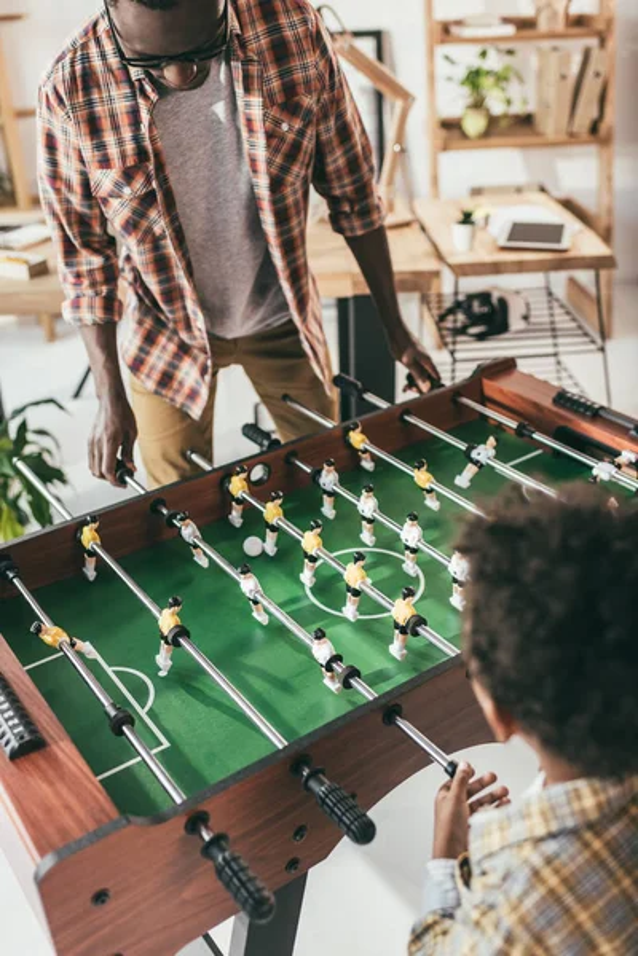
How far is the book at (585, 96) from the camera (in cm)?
426.2
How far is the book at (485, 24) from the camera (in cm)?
407.4
